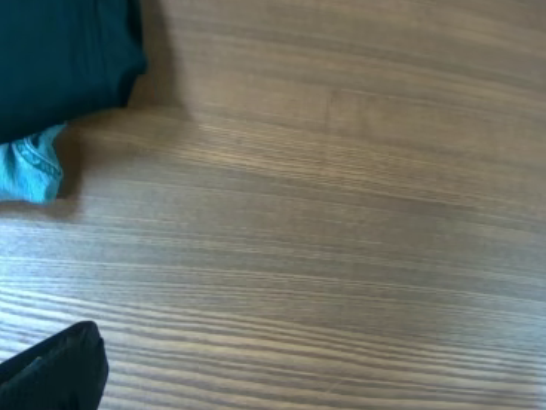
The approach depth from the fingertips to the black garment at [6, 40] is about 257mm.
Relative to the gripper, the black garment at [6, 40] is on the left.
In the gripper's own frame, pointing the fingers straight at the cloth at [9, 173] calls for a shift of 225mm left and 68mm down.
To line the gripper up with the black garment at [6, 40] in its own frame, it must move 13mm up.
